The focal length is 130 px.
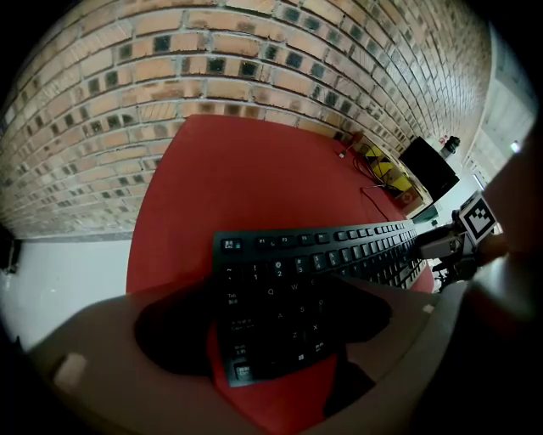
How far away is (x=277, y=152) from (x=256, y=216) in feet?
0.535

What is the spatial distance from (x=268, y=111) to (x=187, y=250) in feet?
1.374

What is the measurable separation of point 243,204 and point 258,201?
2.0 centimetres

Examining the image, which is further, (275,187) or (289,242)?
(275,187)

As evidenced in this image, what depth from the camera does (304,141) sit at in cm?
32.4

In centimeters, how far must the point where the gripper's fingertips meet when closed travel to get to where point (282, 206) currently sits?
8.5

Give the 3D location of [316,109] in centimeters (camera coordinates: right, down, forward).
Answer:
(15.4, -35.7, 34.7)

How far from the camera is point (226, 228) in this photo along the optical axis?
0.128m

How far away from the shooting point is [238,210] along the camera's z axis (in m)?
0.144

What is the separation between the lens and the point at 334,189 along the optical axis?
22.7cm

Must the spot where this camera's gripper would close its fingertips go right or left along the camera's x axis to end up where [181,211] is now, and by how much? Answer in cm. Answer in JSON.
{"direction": "left", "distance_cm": 10.6}

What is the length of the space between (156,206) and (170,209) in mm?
19

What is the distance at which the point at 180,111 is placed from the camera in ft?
0.817

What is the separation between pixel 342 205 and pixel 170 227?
24.8 centimetres

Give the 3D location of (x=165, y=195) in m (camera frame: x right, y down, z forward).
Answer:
(-0.126, -0.023, 0.127)

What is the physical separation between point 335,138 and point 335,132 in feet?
0.098

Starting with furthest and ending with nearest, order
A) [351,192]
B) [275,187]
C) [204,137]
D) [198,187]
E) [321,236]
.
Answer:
[351,192] → [204,137] → [275,187] → [198,187] → [321,236]

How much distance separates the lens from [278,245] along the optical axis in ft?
0.373

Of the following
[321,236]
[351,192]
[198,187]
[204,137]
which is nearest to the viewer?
[321,236]

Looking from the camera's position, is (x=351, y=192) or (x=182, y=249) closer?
(x=182, y=249)

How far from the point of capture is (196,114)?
27.3 centimetres

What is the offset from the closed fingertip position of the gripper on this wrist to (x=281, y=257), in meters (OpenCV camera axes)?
(0.001, -0.015, 0.000)

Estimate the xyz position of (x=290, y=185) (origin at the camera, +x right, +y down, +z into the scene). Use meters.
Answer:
(0.030, -0.045, 0.194)

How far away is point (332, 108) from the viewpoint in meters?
0.348

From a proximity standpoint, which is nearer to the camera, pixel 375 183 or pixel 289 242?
pixel 289 242

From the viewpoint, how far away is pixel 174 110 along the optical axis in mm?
240
